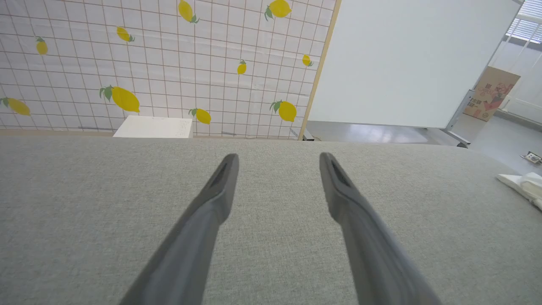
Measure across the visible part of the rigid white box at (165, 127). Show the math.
Physical size ≈ 23.3 cm
Edge pixels: (120, 126), (191, 128)
Size in pixels = √((191 - 120)² + (128 - 126)²) = 71 px
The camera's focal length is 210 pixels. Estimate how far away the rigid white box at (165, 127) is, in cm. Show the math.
Distance from the camera = focal length × physical size / size in pixels = 210 × 23.3 / 71 = 68.9 cm
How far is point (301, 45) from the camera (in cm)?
74.2
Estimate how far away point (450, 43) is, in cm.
106.9
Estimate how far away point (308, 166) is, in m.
0.303
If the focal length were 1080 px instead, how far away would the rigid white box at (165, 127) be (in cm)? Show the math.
Distance from the camera = focal length × physical size / size in pixels = 1080 × 23.3 / 71 = 354.4 cm
